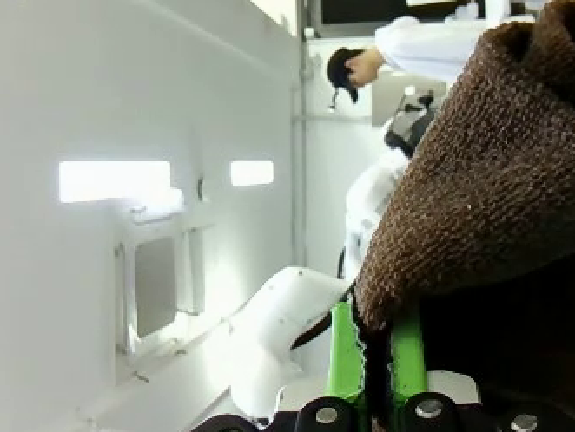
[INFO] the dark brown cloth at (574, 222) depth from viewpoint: 11.3 cm
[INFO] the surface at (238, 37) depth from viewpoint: 473.4 cm
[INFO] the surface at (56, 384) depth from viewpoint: 246.7 cm
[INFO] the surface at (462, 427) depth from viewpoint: 9.7 cm
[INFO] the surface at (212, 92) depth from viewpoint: 420.0 cm
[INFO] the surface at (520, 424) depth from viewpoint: 9.4 cm
